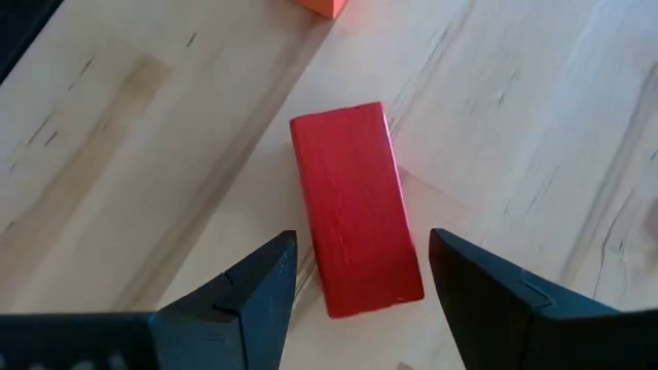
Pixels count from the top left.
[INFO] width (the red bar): 28 mm
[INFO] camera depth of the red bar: 98 mm
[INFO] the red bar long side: 60 mm
